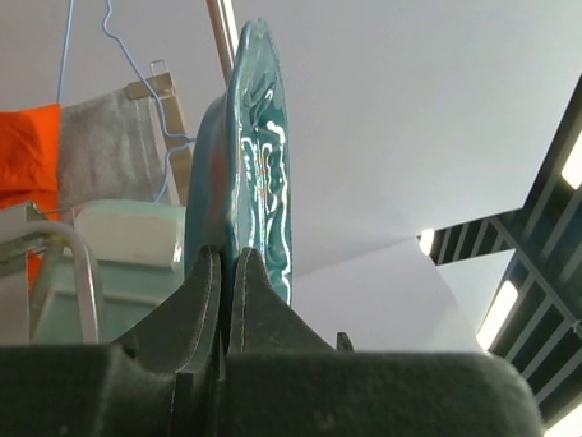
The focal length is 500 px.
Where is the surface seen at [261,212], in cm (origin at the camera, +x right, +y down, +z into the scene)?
(-1.0, -0.2, 16.3)

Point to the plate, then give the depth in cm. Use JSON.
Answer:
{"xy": [258, 152], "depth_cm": 16.5}

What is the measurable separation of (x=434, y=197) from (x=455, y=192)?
0.165ft

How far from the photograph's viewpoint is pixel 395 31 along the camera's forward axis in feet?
2.486

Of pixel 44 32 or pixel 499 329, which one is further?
pixel 499 329

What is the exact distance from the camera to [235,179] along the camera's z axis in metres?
0.142

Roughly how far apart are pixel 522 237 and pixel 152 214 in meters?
3.094

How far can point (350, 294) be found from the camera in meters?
1.195

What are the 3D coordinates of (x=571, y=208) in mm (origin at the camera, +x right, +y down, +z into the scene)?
(1375, -50, 2547)

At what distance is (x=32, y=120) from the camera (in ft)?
1.631

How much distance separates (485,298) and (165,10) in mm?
1343

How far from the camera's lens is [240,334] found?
0.083m

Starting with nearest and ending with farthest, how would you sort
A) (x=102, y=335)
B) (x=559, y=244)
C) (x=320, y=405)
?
(x=320, y=405) → (x=102, y=335) → (x=559, y=244)

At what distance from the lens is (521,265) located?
124.61 inches

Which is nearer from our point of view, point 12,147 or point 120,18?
point 12,147

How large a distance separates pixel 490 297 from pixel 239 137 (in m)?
1.614

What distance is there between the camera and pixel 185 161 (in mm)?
561

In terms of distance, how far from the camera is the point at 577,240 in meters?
2.666
